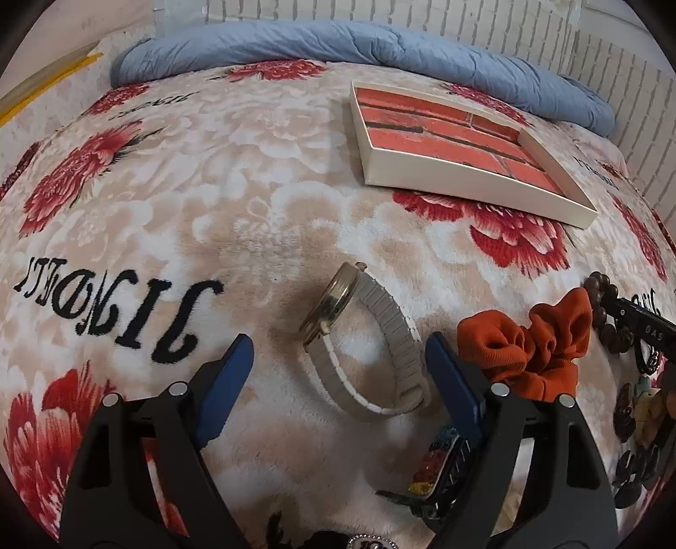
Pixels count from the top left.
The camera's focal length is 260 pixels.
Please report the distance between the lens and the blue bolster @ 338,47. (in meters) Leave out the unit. 0.544
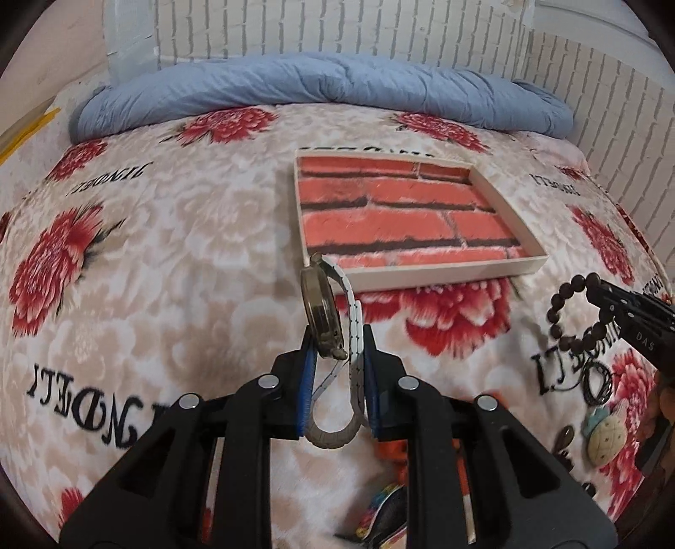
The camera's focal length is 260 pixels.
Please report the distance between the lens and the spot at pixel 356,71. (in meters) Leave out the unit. 0.623
